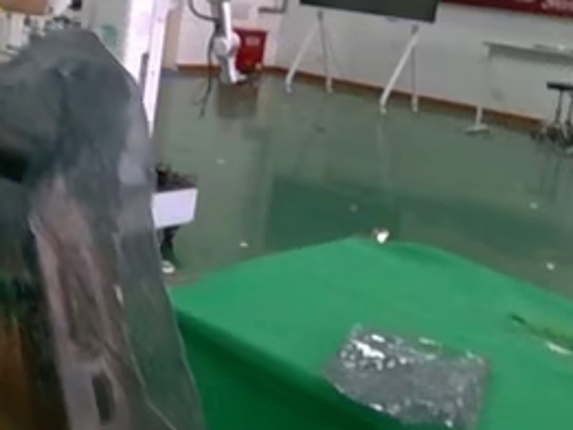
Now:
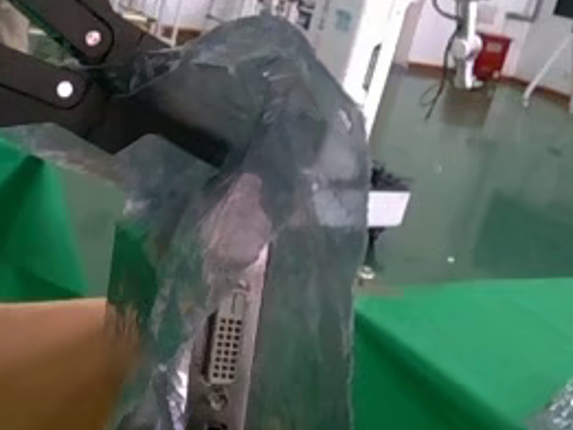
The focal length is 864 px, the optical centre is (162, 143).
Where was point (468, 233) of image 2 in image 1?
[255, 217]
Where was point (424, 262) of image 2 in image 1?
[219, 250]
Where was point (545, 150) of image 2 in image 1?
[311, 129]
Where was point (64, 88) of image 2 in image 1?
out of view
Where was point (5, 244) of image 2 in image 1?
out of view
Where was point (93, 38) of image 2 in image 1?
out of view
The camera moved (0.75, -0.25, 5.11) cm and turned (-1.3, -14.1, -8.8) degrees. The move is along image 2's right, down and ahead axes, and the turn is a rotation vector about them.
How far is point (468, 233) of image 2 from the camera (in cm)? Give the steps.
Same point in image 1: (255, 217)
Lens distortion: small
Corrected for the turn = (255, 217) rotated by (1.3, 14.1, 8.8) degrees = (467, 232)
Parallax in x = 467 - 468 = -1 px, too small to triangulate
Depth ≈ 381.7 cm
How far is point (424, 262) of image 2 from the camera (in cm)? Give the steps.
Same point in image 1: (219, 250)
Lens distortion: small
Corrected for the turn = (219, 250) rotated by (1.3, 14.1, 8.8) degrees = (423, 259)
Parallax in y = 259 - 262 = -3 px, too small to triangulate
Depth ≈ 339.0 cm
